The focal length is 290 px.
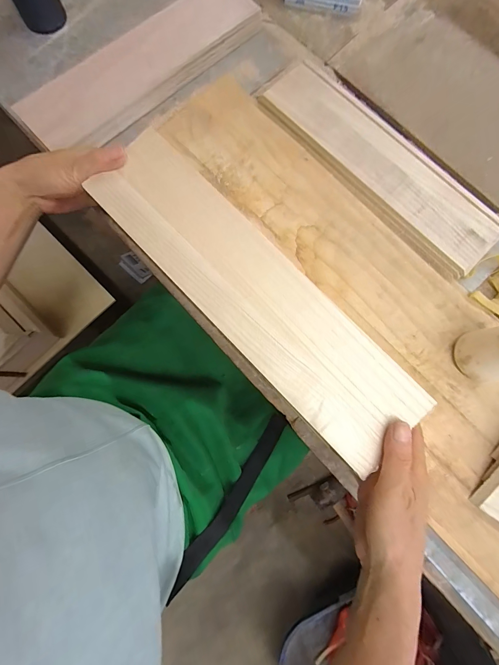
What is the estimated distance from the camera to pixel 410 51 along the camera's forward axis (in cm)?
46.7

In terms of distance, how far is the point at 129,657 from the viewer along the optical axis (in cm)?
17.2

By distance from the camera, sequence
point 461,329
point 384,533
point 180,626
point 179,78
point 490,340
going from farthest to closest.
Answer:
1. point 180,626
2. point 179,78
3. point 461,329
4. point 490,340
5. point 384,533

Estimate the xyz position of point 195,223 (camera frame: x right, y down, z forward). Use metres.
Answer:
(-0.054, -0.109, 0.290)

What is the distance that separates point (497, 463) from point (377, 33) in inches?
26.16

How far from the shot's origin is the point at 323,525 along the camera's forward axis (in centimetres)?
94.2

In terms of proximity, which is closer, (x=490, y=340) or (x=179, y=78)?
(x=490, y=340)

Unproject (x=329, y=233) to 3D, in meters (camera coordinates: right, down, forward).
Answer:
(0.111, -0.137, 0.399)

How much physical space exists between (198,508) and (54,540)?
0.708ft

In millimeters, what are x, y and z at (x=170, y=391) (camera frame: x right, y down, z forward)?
(-108, 81, 397)

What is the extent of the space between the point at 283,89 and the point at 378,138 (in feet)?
0.503

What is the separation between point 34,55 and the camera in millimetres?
453

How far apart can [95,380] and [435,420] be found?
43.4 centimetres

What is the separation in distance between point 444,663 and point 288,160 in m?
1.354

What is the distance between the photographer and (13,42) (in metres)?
0.448

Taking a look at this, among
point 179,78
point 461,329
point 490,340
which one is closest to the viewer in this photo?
point 490,340

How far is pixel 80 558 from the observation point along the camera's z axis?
0.187 meters

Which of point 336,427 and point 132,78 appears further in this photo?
point 132,78

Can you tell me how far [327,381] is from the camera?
266 mm

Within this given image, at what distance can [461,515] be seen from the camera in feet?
1.114

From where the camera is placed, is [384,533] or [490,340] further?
[490,340]

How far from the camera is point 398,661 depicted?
20.2 cm

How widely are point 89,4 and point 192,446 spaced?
725 millimetres
